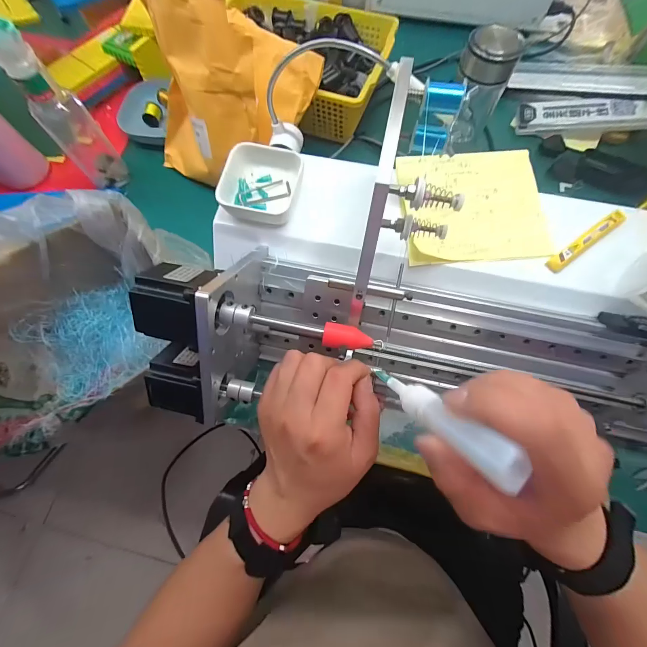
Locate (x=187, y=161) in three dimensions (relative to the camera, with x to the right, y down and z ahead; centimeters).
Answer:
(-22.8, -27.1, 52.2)

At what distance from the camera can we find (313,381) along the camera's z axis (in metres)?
0.24

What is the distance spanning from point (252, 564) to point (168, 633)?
105 millimetres

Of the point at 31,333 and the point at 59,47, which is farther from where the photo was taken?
the point at 59,47

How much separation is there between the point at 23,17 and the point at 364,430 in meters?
0.80

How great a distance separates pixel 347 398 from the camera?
0.789 feet

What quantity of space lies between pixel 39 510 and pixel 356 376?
1411 millimetres

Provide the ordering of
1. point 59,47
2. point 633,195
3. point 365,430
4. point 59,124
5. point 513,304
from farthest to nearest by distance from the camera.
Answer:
1. point 59,47
2. point 633,195
3. point 59,124
4. point 513,304
5. point 365,430

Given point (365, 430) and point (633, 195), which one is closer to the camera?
point (365, 430)

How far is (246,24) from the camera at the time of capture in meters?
0.44

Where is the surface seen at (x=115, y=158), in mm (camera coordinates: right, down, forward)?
(-342, -272, 515)

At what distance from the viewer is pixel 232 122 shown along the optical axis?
1.386ft

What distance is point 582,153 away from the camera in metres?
0.53

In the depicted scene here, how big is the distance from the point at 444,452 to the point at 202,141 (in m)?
0.49

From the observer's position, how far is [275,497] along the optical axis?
263mm

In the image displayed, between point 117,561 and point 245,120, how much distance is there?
65.77 inches

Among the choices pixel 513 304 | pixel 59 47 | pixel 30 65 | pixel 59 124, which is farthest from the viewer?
pixel 59 47

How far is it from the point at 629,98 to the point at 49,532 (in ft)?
6.29

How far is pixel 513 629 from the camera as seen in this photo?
45.7 cm

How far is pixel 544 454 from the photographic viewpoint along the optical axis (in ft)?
0.49

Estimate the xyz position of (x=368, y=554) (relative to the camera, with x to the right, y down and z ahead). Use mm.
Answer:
(56, 288, 389)

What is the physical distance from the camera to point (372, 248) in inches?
9.04
